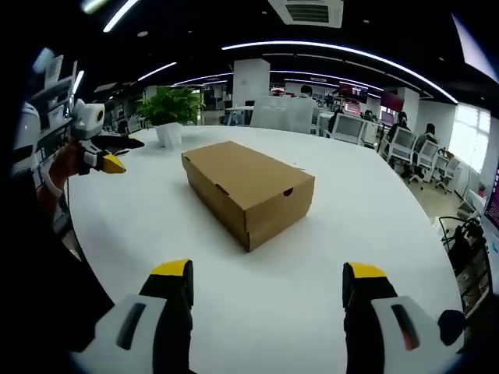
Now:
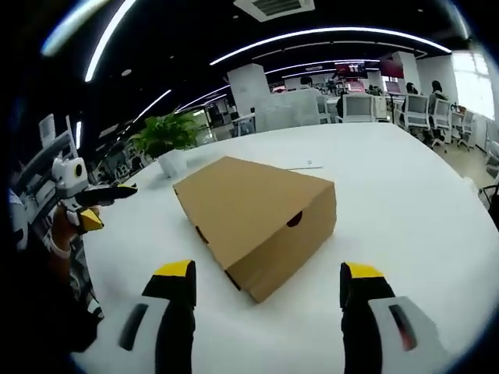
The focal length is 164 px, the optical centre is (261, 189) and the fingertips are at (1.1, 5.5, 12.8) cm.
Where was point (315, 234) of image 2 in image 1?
[296, 209]
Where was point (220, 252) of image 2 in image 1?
[239, 200]
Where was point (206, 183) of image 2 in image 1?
[217, 157]
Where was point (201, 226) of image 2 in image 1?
[220, 184]
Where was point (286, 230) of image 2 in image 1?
[281, 197]
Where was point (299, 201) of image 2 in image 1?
[291, 182]
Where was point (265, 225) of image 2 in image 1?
[269, 191]
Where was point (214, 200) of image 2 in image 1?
[228, 170]
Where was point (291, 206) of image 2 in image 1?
[285, 184]
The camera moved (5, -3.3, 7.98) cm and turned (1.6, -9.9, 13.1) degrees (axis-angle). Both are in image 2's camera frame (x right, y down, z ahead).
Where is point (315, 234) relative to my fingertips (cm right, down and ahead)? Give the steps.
Same point in image 1: (296, 209)
Lens distortion: too large to triangulate
Estimated depth ~ 18.9 cm
Right of the camera ~ 6.6 cm
Down from the camera ~ 5.6 cm
Offset = (right, down, depth) - fingertips = (6.6, 5.6, 18.9) - (1.1, 5.5, 12.8) = (5.5, 0.1, 6.1) cm
Between the fingers? no
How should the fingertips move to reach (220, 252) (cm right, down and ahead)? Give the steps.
Same point in image 1: (239, 200)
Lens distortion: too large to triangulate
Estimated depth ~ 13.7 cm
Right of the camera ~ -3.7 cm
Down from the camera ~ 5.7 cm
Offset = (right, down, depth) - fingertips = (-3.7, 5.7, 13.7) - (1.1, 5.5, 12.8) = (-4.8, 0.2, 0.9) cm
Between the fingers? maybe
